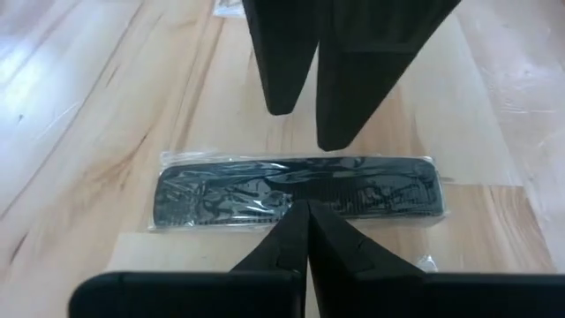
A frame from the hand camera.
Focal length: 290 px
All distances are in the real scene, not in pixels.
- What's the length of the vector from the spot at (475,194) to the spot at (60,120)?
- ~0.221 m
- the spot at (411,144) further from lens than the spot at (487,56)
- no
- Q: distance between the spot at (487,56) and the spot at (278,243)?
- ~0.173 m
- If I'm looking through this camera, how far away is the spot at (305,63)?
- ~0.127 m
